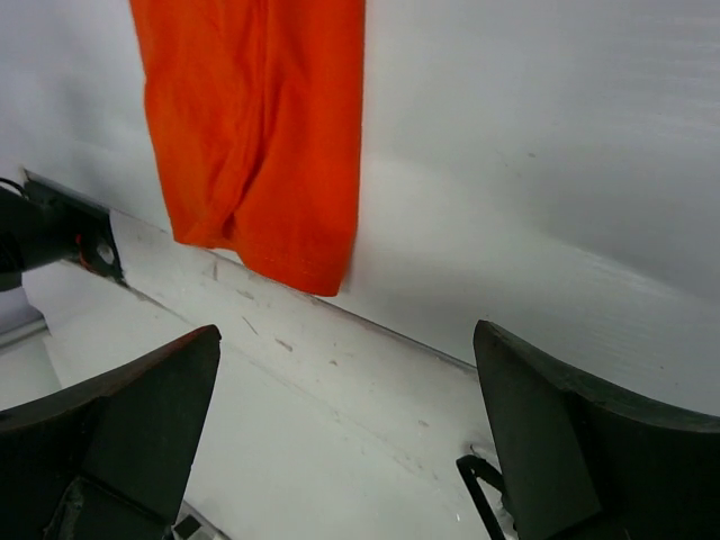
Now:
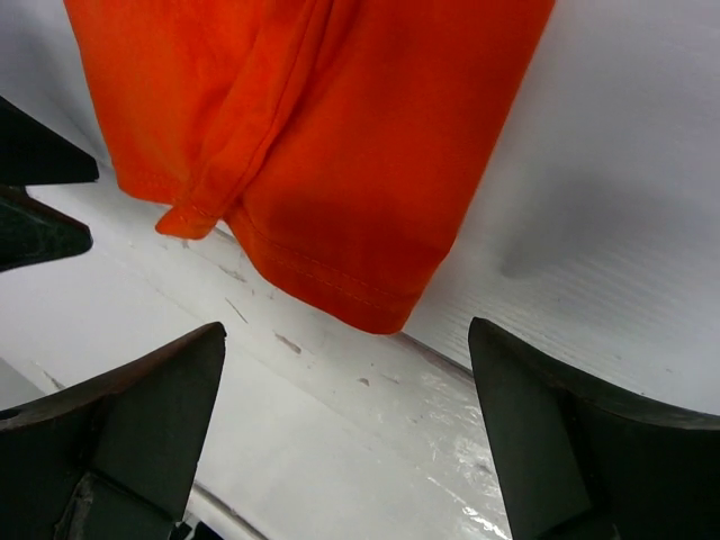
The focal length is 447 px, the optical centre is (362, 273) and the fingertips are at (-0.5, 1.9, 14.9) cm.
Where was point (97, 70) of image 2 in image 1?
[162, 165]
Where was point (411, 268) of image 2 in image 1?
[328, 246]
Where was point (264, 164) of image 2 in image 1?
[243, 196]
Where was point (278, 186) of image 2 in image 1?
[250, 206]
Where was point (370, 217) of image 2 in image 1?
[302, 218]
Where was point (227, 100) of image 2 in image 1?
[225, 165]
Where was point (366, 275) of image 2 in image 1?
[303, 254]
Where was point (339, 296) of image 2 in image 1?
[289, 271]
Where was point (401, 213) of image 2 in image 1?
[318, 212]
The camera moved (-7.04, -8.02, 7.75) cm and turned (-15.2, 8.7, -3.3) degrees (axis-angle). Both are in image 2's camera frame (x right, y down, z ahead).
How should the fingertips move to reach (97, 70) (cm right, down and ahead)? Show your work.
Match in image 1: (162, 165)
Lens distortion: small
Corrected for the turn = (162, 165) rotated by (15.2, -8.7, 3.3) degrees = (55, -7)
Parallax in y = -7 - 70 = -77 px
Pixels from centre = -7 - 273 = -280 px
Depth = (focal length * move down - pixels from centre * move ahead) / parallax = (447 * (-8.02) - (-280) * 7.75) / (-77) = (-3584.94 - (-2170)) / (-77) = -1414.94 / (-77) = 18.4 cm
Right of the camera ~ -11.1 cm
Down from the camera ~ -8.5 cm
Offset = (right, down, depth) - fingertips = (-11.1, -8.5, 18.4) - (-0.5, 1.9, 14.9) = (-10.6, -10.4, 3.5) cm
Between the fingers? no
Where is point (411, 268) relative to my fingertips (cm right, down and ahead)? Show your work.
Match in image 1: (328, 246)
Lens distortion: small
Corrected for the turn = (328, 246) rotated by (15.2, -8.7, 3.3) degrees = (260, 115)
Parallax in y = 115 - 268 = -153 px
Pixels from centre = 115 - 273 = -158 px
Depth = (focal length * move down - pixels from centre * move ahead) / parallax = (447 * (-8.02) - (-158) * 7.75) / (-153) = (-3584.94 - (-1224.5)) / (-153) = -2360.44 / (-153) = 15.4 cm
Right of the camera = (x - centre x) * depth / focal length = (411 - 362) * 15.4 / 447 = 1.7 cm
Down from the camera = (y - centre y) * depth / focal length = (268 - 273) * 15.4 / 447 = -0.2 cm
Offset = (right, down, depth) - fingertips = (1.7, -0.2, 15.4) - (-0.5, 1.9, 14.9) = (2.2, -2.1, 0.5) cm
Between the fingers? no
